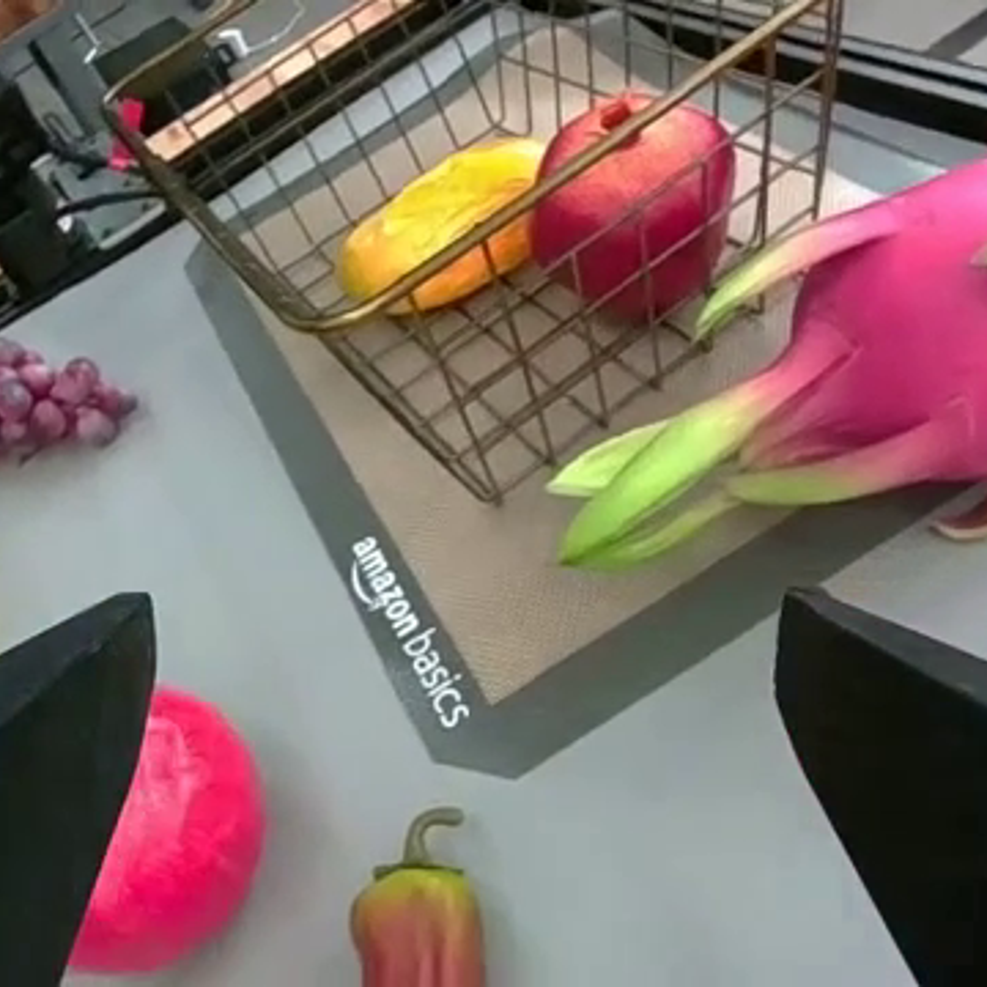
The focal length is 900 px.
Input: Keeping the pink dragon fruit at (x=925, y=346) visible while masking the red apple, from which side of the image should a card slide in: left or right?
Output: Left.
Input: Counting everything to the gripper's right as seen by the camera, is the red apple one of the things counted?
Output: Yes.
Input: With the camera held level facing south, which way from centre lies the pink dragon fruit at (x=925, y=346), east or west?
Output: West.
